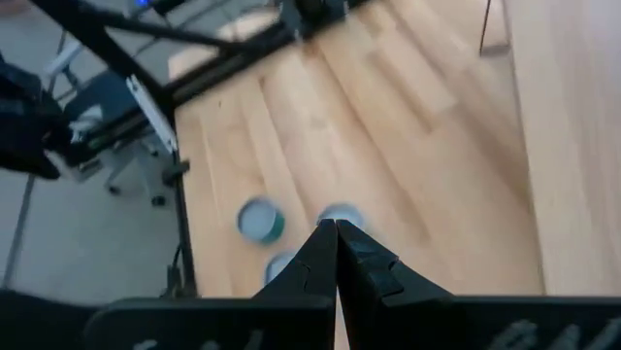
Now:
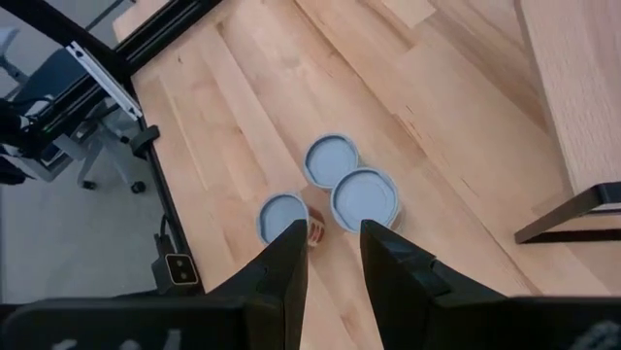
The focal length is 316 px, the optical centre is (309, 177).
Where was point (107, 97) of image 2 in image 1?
[149, 125]
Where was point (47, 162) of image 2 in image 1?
[81, 165]
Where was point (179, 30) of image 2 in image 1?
[225, 77]
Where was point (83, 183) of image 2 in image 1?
[109, 188]
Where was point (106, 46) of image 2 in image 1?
[158, 81]
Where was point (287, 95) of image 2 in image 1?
[310, 155]
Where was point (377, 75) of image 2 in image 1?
[395, 151]
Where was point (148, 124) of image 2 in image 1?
[181, 158]
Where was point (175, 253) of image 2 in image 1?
[181, 286]
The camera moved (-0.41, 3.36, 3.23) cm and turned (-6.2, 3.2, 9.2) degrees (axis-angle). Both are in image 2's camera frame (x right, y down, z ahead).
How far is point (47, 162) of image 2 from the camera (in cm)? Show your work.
Same point in image 1: (81, 165)
Lens distortion: small
Without the rotation = (81, 165) rotated by (6.2, -3.2, -9.2) degrees = (50, 169)
Parallax in y = 169 − 162 = 7 px, too small to triangulate
Estimated depth ≈ 143.8 cm
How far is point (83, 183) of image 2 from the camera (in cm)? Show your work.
Same point in image 1: (109, 188)
Lens distortion: small
Without the rotation = (109, 188) rotated by (6.2, -3.2, -9.2) degrees = (86, 188)
Parallax in y = 188 − 183 = 5 px, too small to triangulate
Estimated depth ≈ 182.9 cm
